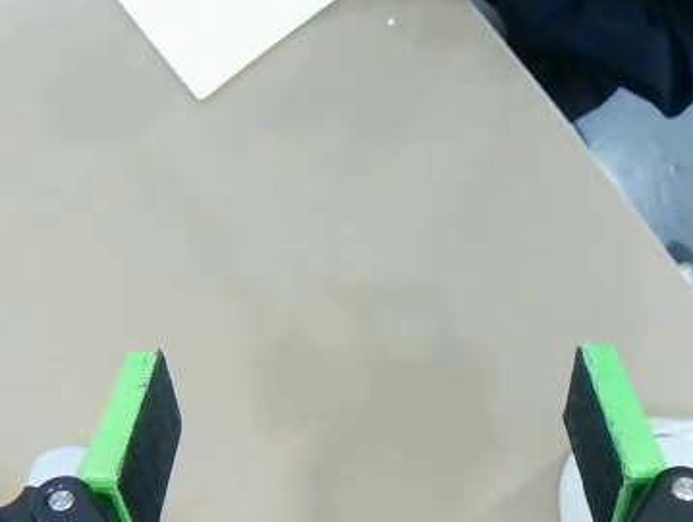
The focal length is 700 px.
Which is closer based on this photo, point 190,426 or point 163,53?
point 190,426

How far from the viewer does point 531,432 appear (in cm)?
52.5

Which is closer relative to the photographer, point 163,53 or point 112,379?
point 112,379

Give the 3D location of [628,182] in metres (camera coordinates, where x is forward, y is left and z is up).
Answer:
(1.459, -0.620, 0.168)

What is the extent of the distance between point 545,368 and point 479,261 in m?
0.099

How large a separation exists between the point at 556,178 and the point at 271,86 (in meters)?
0.248

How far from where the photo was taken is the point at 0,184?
562 mm

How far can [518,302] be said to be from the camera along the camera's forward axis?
0.540 m

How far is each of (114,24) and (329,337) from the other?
13.06 inches

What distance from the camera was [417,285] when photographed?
0.543 metres

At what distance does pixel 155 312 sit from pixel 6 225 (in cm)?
15.7

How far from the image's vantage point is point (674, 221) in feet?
4.748

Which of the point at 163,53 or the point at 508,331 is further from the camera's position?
the point at 163,53

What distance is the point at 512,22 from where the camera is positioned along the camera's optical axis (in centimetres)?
57.5

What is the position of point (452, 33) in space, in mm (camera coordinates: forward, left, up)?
(573, -88, 193)

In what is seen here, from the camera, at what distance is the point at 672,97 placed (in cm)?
59.1

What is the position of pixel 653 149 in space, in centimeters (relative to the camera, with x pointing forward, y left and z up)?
(147.2, -69.2, 24.6)

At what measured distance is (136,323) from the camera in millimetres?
543

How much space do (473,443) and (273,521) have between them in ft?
0.545

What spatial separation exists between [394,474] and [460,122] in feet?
0.935

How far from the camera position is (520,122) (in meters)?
0.561
